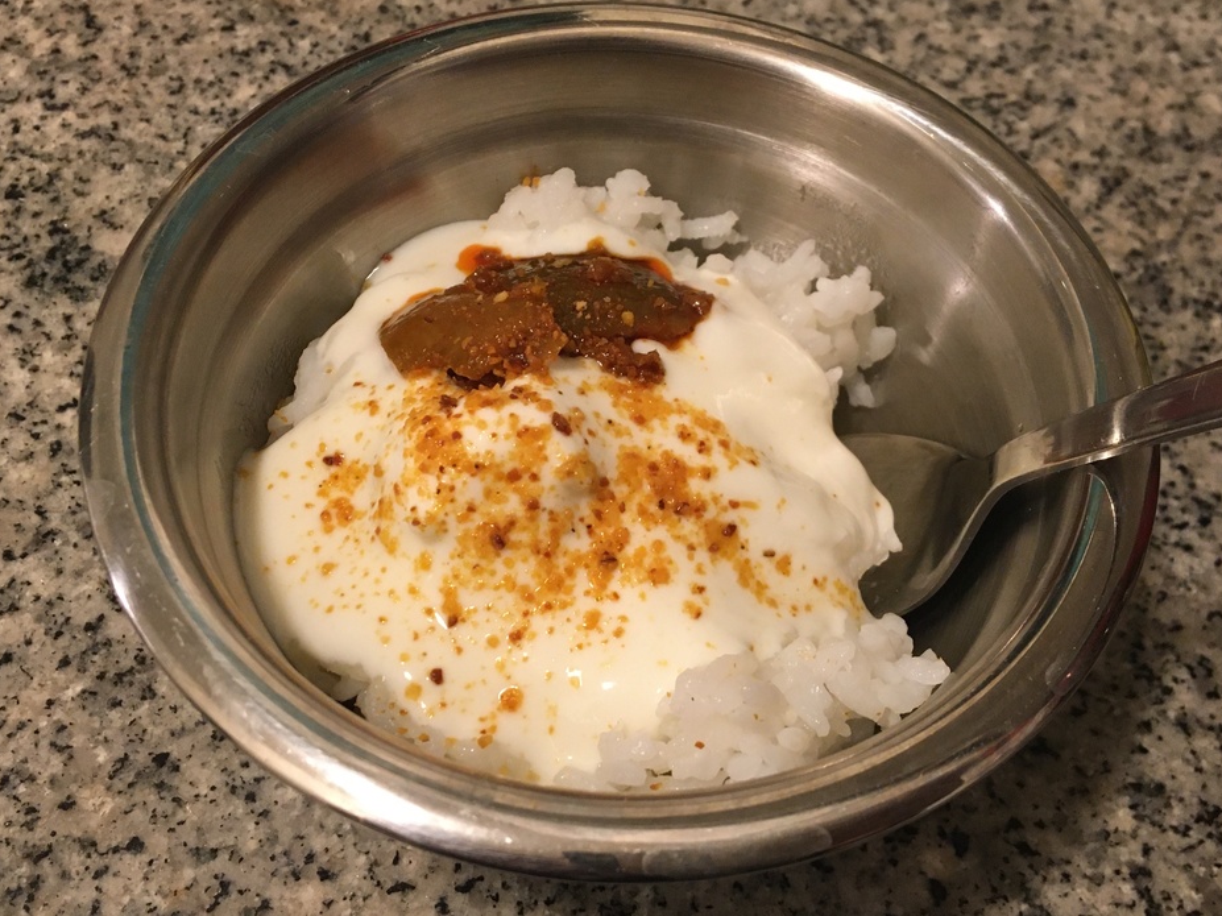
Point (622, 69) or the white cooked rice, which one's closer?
It looks like the white cooked rice is nearer.
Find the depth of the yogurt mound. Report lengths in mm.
Approximately 184 mm.
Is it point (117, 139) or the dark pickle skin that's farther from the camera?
Probably point (117, 139).
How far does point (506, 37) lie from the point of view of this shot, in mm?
It's roughly 201 mm from the lens.
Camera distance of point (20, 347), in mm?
About 216 mm.
